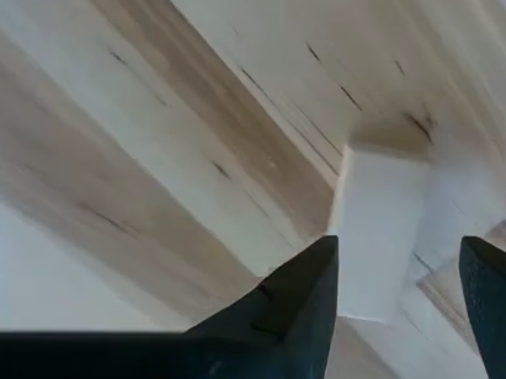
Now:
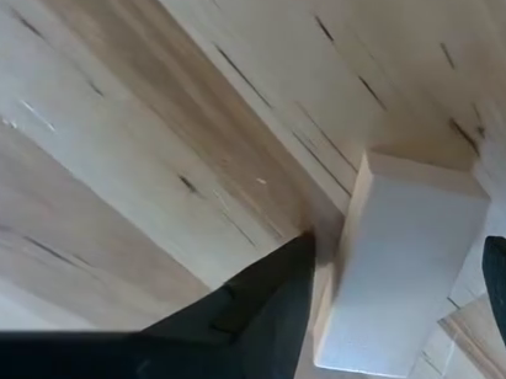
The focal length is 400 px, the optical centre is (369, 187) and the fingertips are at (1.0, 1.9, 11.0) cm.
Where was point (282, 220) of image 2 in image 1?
[288, 196]
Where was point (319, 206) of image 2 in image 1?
[315, 183]
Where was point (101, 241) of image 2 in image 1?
[155, 217]
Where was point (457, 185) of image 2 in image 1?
[416, 163]
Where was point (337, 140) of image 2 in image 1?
[326, 132]
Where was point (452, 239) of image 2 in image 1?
[415, 207]
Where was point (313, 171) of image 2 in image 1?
[310, 157]
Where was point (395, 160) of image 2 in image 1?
[369, 146]
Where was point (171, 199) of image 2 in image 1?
[210, 184]
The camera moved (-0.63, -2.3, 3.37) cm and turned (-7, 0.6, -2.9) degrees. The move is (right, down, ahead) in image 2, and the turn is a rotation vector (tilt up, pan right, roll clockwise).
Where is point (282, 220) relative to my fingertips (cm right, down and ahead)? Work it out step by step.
Match in image 1: (288, 196)
Lens distortion: small
Without the rotation = (288, 196) rotated by (7, -0.6, 2.9) degrees = (284, 143)
Shift in y = 143 - 220 = -77 px
Pixels from centre = 143 - 187 = -44 px
Depth = (focal length * move down - pixels from centre * move ahead) / shift = (400 * (-2.3) - (-44) * 3.37) / (-77) = (-920 - (-148.28)) / (-77) = -771.72 / (-77) = 10.0 cm
Right of the camera = (x - centre x) * depth / focal length = (282 - 369) * 10.0 / 400 = -2.2 cm
Down from the camera = (y - centre y) * depth / focal length = (220 - 187) * 10.0 / 400 = 0.8 cm
From the fingertips = (right, down, depth) - fingertips = (-2.2, 0.8, 10.0) - (1.0, 1.9, 11.0) = (-3.2, -1.1, -1.0) cm
Between the fingers? maybe
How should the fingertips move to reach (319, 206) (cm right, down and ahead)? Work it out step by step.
Match in image 1: (315, 183)
Lens distortion: small
Without the rotation = (315, 183) rotated by (7, -0.6, 2.9) degrees = (312, 131)
Shift in y = 131 - 206 = -75 px
Pixels from centre = 131 - 187 = -56 px
Depth = (focal length * move down - pixels from centre * move ahead) / shift = (400 * (-2.3) - (-56) * 3.37) / (-75) = (-920 - (-188.72)) / (-75) = -731.28 / (-75) = 9.8 cm
Right of the camera = (x - centre x) * depth / focal length = (319 - 369) * 9.8 / 400 = -1.2 cm
Down from the camera = (y - centre y) * depth / focal length = (206 - 187) * 9.8 / 400 = 0.5 cm
From the fingertips = (right, down, depth) - fingertips = (-1.2, 0.5, 9.8) - (1.0, 1.9, 11.0) = (-2.2, -1.4, -1.2) cm
Between the fingers? maybe
